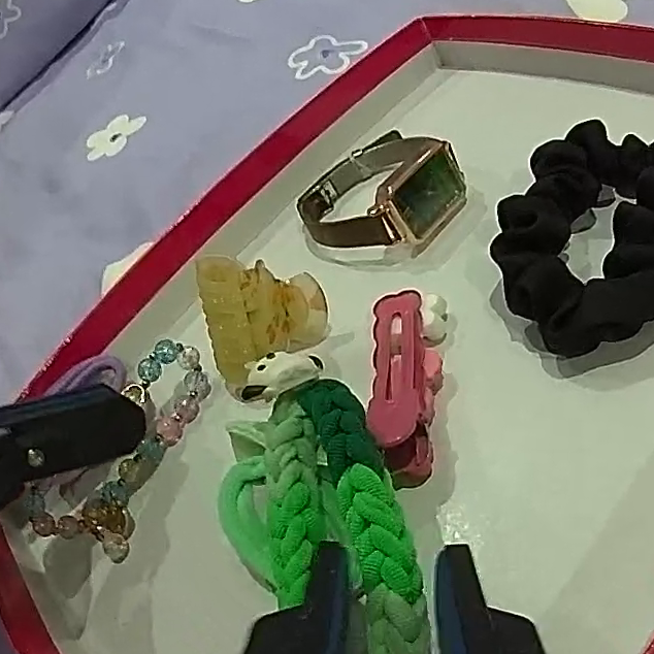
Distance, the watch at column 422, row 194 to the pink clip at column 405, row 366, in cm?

roughly 6.8 cm

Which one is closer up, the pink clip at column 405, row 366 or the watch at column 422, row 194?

the pink clip

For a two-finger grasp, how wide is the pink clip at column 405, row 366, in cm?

roughly 1.7 cm

